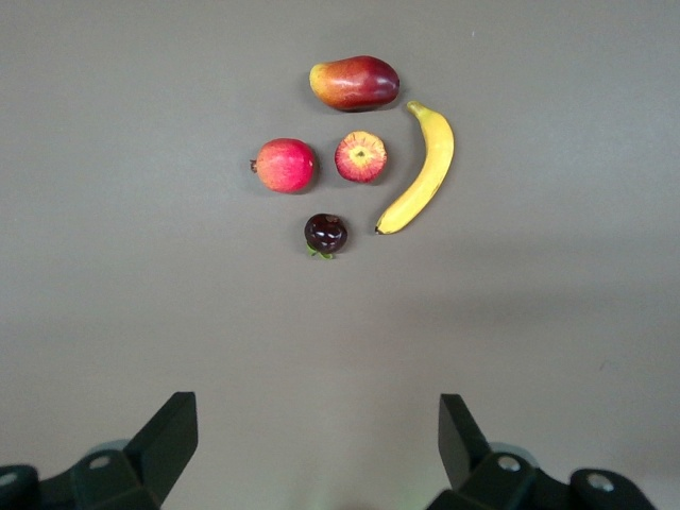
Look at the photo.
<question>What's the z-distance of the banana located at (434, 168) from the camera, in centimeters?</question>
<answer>56.4 cm</answer>
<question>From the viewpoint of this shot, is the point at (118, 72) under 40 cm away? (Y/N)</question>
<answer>N</answer>
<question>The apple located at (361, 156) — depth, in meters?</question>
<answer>0.545 m</answer>
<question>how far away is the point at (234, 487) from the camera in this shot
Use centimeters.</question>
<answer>70.5 cm</answer>
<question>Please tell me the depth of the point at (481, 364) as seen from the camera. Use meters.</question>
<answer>0.642 m</answer>
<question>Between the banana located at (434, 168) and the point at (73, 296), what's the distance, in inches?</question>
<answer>23.8 in</answer>
